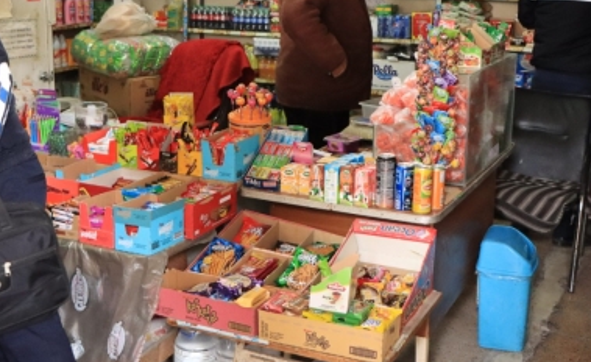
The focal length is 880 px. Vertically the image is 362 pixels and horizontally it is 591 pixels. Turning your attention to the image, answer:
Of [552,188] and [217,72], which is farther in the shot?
[217,72]

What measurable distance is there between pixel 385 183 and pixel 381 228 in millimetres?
176

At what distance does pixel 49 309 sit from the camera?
2804 millimetres

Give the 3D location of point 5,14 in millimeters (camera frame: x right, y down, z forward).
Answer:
(-1673, -957, 4986)

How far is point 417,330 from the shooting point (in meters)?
3.41

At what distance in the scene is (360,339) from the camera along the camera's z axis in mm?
2860

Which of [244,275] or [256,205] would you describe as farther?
[256,205]

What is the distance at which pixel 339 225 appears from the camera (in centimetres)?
370

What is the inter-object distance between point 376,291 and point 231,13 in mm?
4594

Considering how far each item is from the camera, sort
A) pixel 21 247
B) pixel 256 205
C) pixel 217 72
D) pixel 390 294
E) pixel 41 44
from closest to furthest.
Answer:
1. pixel 21 247
2. pixel 390 294
3. pixel 256 205
4. pixel 41 44
5. pixel 217 72

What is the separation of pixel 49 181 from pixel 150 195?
0.53 metres

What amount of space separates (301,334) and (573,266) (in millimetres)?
2262

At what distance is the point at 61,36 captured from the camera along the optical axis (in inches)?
301

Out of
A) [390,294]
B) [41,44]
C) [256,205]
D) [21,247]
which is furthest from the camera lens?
[41,44]

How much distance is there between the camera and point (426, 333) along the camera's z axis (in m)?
3.45

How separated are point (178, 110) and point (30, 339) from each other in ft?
4.96

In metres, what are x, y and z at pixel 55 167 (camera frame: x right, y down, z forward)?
(-1.08, -0.06, 3.93)

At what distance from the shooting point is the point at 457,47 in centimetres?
365

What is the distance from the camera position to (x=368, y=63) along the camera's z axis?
15.9ft

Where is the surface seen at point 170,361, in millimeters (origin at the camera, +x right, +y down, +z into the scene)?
(-548, 789, 3880)

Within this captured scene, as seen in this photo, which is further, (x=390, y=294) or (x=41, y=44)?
(x=41, y=44)

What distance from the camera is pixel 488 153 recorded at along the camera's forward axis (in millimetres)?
4110

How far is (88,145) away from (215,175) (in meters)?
0.71
